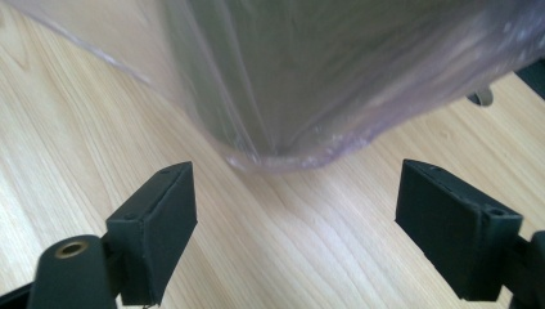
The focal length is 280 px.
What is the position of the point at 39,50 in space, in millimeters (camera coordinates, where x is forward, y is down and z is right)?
(222, -83, -186)

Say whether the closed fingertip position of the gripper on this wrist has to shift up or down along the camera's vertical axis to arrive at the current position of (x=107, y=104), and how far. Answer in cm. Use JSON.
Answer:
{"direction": "up", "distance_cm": 4.5}

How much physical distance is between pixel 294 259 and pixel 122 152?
0.149 metres

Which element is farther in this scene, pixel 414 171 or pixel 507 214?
pixel 414 171

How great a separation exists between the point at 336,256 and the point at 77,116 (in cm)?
22.1

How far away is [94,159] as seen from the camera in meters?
0.198

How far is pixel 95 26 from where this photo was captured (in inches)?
9.56

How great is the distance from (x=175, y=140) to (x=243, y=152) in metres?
0.054

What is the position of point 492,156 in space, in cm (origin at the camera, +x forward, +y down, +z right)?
(29.5, 0.2, 23.6)

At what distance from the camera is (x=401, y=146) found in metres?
0.271

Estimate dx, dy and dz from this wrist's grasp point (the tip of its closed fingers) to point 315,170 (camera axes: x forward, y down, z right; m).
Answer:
(0.125, 0.007, 0.028)

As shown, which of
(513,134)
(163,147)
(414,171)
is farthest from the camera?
(513,134)

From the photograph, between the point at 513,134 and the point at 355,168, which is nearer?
the point at 355,168

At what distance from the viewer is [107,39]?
240 mm

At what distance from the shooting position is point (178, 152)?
8.46 inches

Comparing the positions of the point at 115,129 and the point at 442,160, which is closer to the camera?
the point at 115,129

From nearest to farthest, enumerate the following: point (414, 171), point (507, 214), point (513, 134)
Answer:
point (507, 214) → point (414, 171) → point (513, 134)

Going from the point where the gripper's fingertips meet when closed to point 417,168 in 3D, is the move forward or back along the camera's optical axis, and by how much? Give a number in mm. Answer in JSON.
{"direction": "back", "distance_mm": 25}

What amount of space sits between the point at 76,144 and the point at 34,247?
0.231 feet

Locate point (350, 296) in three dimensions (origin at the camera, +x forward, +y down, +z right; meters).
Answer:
(0.203, 0.104, 0.057)

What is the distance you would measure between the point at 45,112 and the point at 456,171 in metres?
0.359

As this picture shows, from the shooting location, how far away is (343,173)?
0.243 meters

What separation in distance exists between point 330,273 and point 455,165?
6.89 inches

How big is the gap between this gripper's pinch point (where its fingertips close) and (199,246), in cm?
11.4

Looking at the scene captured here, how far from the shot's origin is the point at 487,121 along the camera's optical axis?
0.316 metres

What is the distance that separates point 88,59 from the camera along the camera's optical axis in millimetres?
228

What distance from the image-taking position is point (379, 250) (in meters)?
0.223
